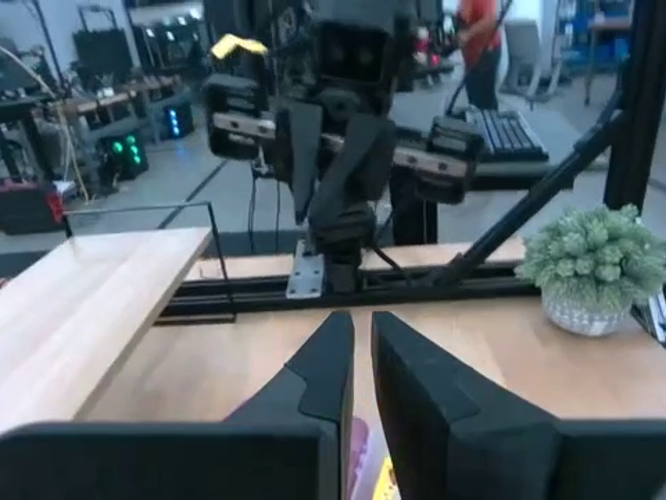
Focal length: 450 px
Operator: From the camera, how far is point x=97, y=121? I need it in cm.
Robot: 384.1 centimetres.
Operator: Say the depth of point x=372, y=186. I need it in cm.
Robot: 29.3 centimetres.
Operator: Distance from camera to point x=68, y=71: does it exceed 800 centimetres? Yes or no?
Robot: No.
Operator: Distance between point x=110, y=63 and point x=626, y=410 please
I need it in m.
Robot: 4.655 metres.
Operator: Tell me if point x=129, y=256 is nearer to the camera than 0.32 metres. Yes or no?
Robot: No.
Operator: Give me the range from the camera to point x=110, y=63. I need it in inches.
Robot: 158.3 inches.
